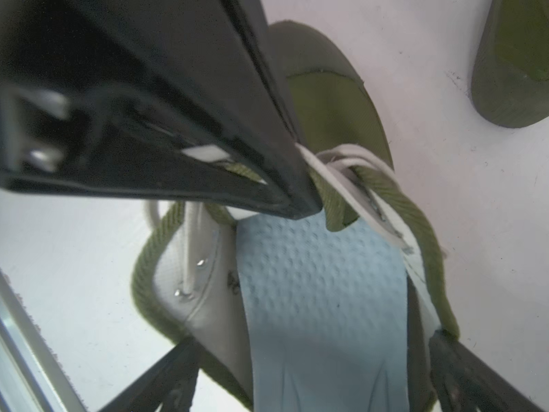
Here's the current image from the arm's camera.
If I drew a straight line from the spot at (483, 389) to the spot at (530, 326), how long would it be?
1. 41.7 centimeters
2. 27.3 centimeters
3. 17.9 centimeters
3

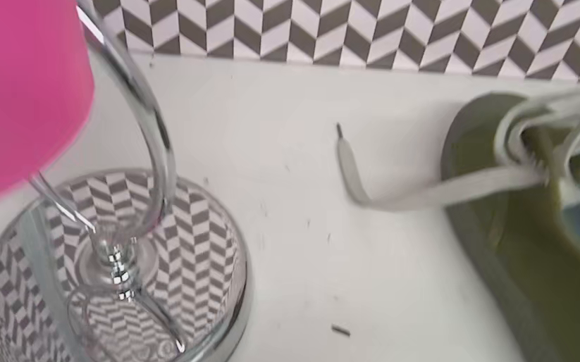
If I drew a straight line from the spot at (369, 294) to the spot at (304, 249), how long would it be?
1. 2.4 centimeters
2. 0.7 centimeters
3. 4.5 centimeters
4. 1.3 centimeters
3

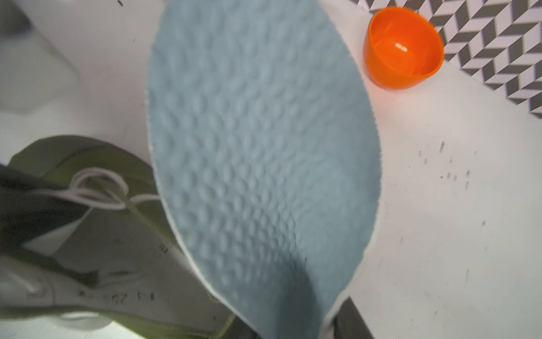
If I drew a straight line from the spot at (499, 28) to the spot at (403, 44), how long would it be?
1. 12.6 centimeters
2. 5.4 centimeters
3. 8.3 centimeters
1

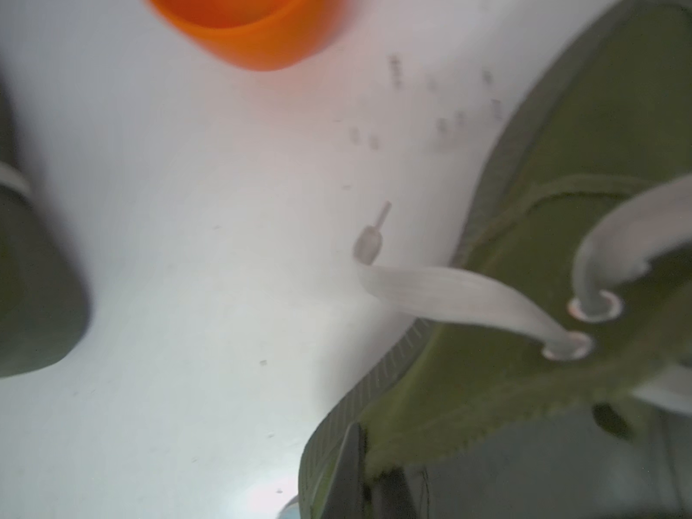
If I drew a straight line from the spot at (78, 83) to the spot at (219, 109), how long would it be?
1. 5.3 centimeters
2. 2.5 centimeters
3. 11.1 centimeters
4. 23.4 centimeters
3

